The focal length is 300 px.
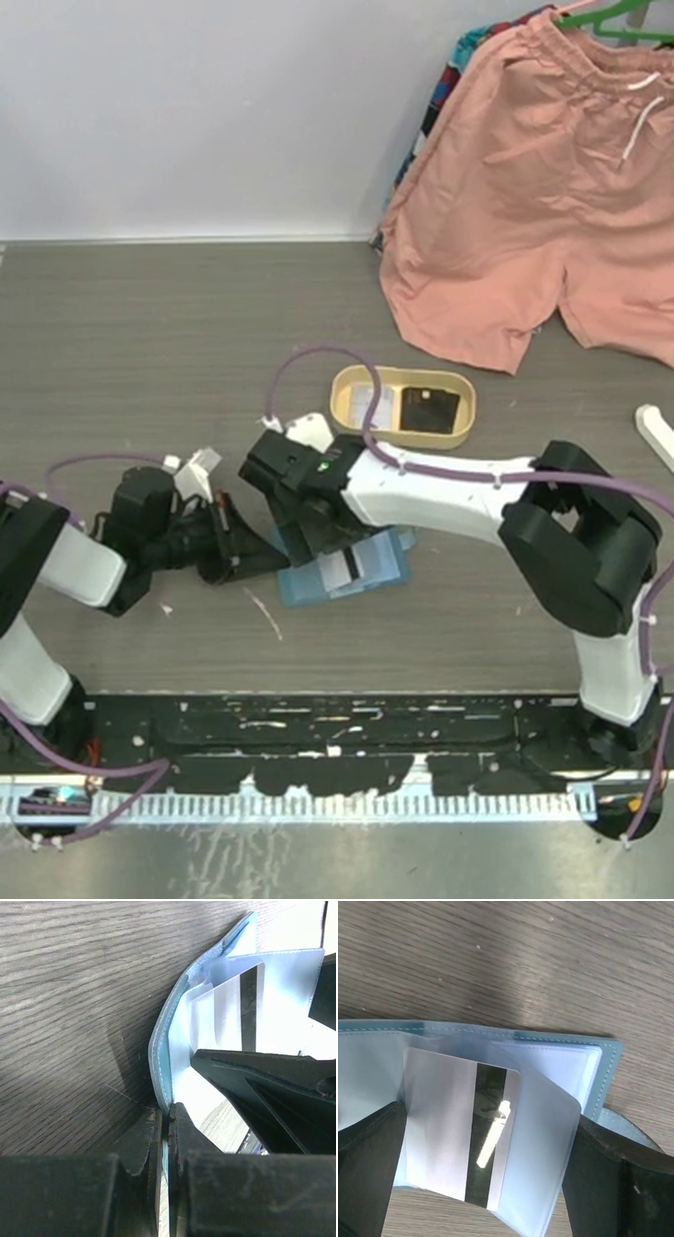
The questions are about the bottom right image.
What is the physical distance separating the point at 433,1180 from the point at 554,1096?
73 millimetres

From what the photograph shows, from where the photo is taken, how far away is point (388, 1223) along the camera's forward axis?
7.47 inches

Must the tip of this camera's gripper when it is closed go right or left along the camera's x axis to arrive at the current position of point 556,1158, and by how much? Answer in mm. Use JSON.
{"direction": "right", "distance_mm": 35}

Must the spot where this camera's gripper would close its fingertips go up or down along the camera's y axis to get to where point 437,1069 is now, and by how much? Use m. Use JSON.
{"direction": "up", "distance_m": 0.020}

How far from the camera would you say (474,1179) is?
0.459ft

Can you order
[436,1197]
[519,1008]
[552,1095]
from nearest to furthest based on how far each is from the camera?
1. [552,1095]
2. [519,1008]
3. [436,1197]

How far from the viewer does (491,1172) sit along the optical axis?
0.451 feet

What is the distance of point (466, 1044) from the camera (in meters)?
0.139

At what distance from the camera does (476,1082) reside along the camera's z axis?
0.422ft

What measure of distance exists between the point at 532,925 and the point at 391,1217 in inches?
7.35

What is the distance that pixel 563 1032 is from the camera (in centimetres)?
15.4

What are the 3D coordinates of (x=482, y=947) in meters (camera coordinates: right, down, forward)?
(-0.010, -0.051, 0.127)

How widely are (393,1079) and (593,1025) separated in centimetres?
10.1

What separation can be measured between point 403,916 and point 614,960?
94 mm

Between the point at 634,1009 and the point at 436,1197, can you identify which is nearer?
the point at 634,1009

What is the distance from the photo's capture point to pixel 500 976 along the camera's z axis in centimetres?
13.5

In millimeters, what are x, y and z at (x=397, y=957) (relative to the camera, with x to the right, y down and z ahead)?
(-45, -46, 121)

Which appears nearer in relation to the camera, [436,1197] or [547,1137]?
[547,1137]

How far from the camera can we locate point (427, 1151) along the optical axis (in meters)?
0.142

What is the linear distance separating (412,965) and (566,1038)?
0.080 metres

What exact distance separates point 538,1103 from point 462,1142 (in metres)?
0.040

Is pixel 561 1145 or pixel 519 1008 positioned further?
pixel 519 1008

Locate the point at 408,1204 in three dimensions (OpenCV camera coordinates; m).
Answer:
(-0.062, 0.086, 0.185)

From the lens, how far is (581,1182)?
10.8 cm

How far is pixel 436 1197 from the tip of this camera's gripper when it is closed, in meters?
0.079

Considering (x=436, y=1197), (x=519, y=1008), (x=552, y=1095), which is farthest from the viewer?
(x=436, y=1197)

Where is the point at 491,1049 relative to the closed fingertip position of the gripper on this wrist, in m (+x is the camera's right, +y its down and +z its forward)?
(0.008, -0.029, -0.006)
